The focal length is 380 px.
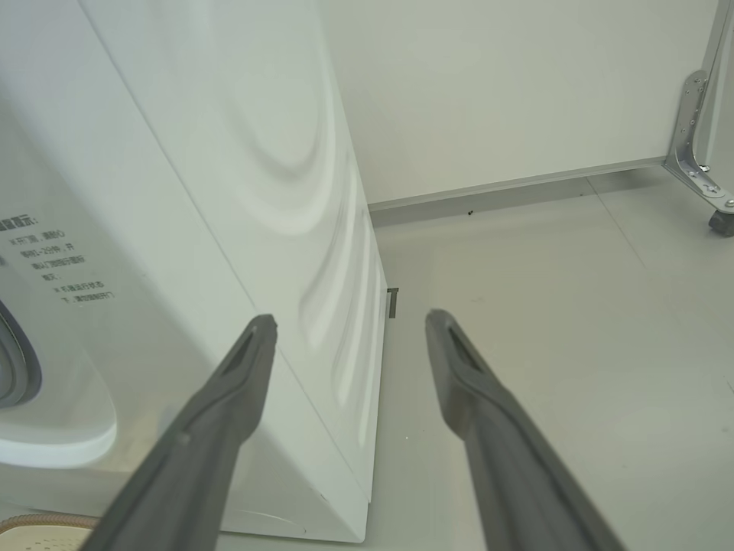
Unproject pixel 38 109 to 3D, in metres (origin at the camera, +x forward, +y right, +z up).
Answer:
(0.115, -0.107, 0.054)

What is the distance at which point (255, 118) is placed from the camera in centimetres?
25.7

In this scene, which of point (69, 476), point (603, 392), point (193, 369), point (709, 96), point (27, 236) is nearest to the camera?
point (27, 236)

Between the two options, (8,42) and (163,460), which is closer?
(163,460)

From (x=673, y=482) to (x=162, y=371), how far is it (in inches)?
20.60

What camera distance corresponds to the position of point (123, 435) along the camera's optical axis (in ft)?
0.870

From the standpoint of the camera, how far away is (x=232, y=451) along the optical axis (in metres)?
0.076

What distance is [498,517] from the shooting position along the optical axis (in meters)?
0.066

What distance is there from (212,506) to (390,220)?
0.885 m

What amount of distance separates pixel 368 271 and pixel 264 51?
34.1cm

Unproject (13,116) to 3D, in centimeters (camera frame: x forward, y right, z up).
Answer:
(11.2, -11.3, 5.1)

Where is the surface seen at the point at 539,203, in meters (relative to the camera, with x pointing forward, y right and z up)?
(0.840, 0.376, 0.158)

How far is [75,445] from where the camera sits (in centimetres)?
33.2

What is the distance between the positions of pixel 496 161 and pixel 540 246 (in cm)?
18.8

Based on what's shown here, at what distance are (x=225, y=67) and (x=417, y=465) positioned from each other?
477 mm

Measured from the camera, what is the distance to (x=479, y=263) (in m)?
0.744

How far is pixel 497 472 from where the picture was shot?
71 millimetres

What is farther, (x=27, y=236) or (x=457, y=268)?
(x=457, y=268)

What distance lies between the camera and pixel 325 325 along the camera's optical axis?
36.1 cm

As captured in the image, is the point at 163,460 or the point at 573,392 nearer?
the point at 163,460

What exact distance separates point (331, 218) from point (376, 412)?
292mm

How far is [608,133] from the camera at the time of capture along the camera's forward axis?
0.718 m

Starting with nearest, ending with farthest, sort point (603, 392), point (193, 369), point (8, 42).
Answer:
point (8, 42), point (193, 369), point (603, 392)
